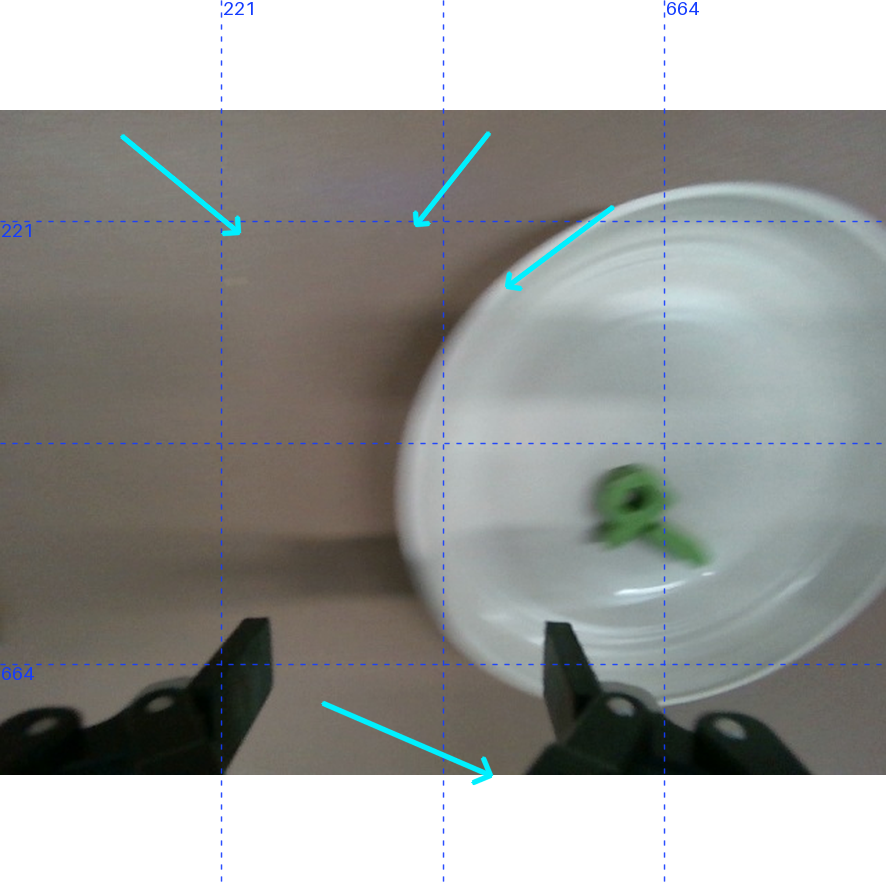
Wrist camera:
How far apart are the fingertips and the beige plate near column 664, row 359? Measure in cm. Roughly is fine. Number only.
13
